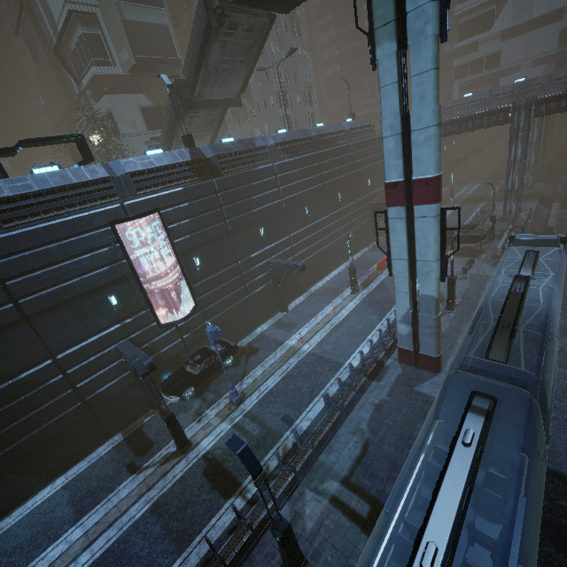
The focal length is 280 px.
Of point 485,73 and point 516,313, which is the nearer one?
point 516,313

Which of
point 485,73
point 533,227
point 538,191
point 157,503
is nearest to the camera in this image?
point 157,503

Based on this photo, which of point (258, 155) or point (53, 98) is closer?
point (258, 155)

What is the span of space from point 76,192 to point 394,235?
1565 cm

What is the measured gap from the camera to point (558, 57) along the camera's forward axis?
163ft

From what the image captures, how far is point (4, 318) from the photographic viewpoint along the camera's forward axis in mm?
12422

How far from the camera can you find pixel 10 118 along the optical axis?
213ft

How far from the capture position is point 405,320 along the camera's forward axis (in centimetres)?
1498

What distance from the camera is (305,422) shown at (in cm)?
1438

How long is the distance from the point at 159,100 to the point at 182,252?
88.3 feet

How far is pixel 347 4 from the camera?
52969mm

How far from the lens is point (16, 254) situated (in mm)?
12531

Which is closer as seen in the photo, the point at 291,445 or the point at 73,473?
the point at 291,445

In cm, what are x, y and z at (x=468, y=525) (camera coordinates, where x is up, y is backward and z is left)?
(-594, -695, -453)

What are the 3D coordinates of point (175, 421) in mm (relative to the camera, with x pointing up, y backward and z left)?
(-6674, -13734, 5215)

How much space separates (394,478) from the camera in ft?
36.5

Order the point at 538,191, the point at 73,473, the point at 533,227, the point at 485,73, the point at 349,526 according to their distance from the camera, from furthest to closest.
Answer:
the point at 485,73, the point at 538,191, the point at 533,227, the point at 73,473, the point at 349,526

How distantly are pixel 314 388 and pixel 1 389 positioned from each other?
48.7 feet

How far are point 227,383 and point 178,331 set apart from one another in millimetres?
4606

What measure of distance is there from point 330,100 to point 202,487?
71.3m

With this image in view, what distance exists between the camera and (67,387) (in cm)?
1443

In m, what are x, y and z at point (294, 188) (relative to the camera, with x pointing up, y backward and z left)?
(8.26, -24.59, -0.96)

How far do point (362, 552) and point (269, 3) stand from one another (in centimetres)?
2596
